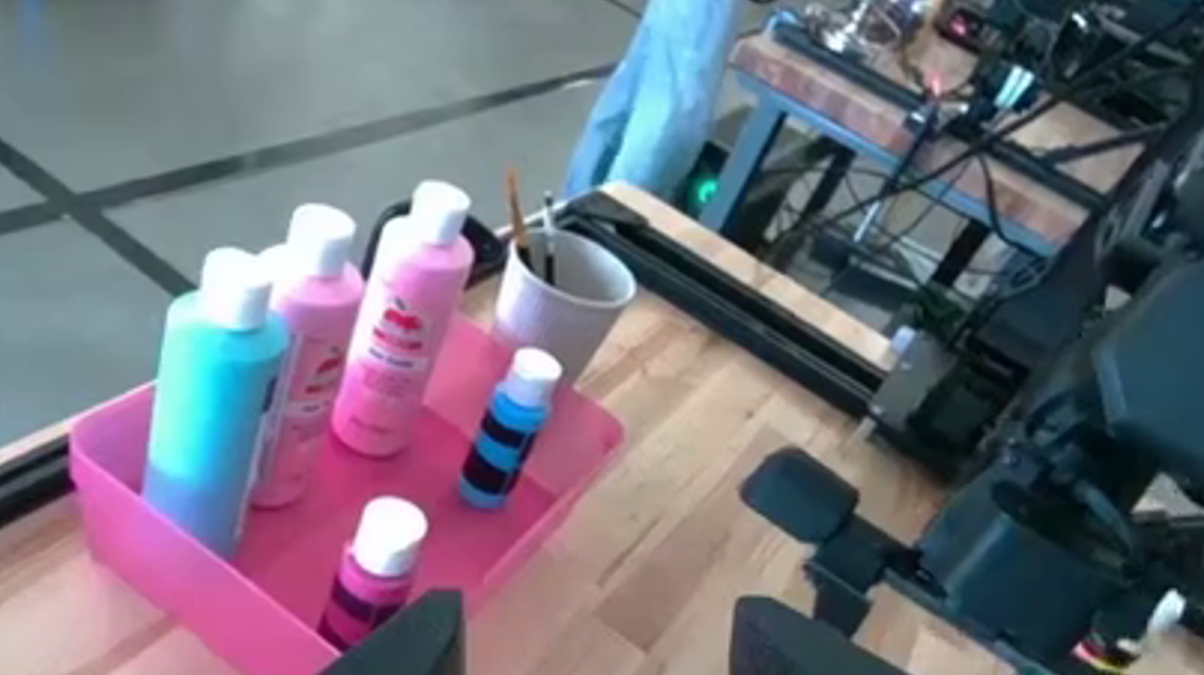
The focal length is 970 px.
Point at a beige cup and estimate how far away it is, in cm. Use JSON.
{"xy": [557, 315], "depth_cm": 58.2}
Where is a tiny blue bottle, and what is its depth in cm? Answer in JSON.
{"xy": [518, 404], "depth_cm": 52.6}
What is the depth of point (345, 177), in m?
2.681
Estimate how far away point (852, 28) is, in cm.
183.1
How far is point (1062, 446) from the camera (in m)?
0.346
